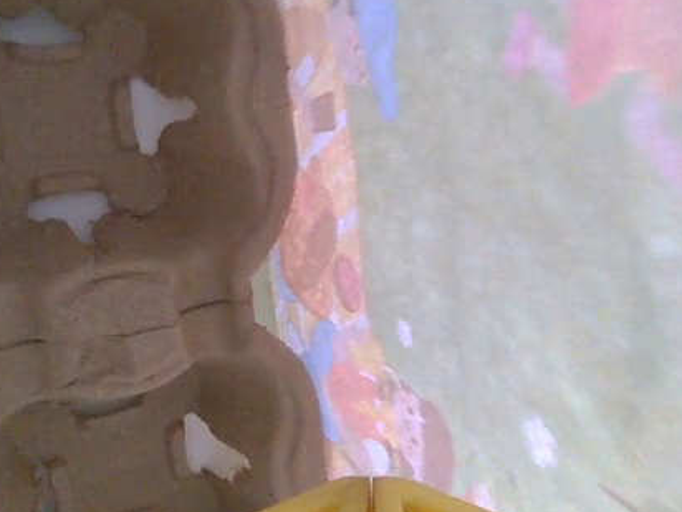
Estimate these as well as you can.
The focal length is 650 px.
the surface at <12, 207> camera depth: 19.4 cm
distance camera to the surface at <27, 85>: 19.2 cm
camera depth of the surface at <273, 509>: 8.0 cm
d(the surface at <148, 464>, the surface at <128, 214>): 8.4 cm
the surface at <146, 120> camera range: 20.6 cm
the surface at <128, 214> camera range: 20.6 cm
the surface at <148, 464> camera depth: 21.8 cm
